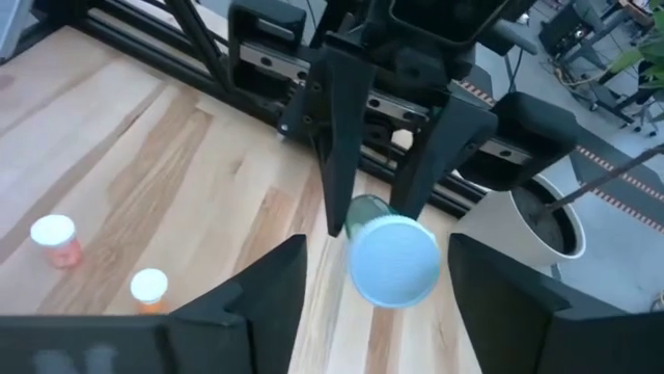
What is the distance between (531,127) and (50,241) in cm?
33.3

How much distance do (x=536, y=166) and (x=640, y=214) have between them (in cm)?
346.3

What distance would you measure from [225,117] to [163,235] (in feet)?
0.623

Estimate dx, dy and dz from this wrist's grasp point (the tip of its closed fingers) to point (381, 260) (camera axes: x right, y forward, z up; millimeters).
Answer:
(3, -16, -1)

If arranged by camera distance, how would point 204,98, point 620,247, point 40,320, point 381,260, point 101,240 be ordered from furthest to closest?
point 620,247, point 204,98, point 101,240, point 381,260, point 40,320

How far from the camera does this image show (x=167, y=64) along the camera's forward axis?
45.3 cm

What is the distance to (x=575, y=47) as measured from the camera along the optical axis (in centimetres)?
300.1

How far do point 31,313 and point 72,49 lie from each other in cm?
32.2

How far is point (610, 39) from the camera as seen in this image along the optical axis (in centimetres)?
294.5

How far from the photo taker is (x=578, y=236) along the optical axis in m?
0.431

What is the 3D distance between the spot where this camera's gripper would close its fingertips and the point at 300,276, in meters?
0.023

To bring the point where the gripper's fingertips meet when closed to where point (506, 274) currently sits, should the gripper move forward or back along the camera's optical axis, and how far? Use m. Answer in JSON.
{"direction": "back", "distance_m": 0.036}

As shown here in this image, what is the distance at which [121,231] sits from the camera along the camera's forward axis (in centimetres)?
33.4

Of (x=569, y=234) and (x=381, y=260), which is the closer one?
(x=381, y=260)

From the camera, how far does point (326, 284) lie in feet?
1.321

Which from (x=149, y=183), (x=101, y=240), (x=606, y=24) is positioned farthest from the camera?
(x=606, y=24)

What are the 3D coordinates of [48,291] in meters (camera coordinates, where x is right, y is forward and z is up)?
(-0.245, 0.284, -0.088)

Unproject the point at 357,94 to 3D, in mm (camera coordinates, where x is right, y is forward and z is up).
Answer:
(11, 154, 43)

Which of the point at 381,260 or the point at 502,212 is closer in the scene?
the point at 381,260

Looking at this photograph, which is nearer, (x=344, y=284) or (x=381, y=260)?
(x=381, y=260)

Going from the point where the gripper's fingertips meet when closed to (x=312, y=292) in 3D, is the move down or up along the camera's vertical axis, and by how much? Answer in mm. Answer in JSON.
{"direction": "down", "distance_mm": 102}

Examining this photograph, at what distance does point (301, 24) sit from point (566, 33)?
12.398 ft

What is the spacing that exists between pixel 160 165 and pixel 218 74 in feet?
0.491

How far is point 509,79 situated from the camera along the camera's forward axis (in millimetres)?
2538

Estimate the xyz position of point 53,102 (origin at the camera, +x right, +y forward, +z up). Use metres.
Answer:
(-0.313, 0.371, 0.097)

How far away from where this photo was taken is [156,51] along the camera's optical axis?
453 millimetres

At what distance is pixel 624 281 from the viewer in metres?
2.070
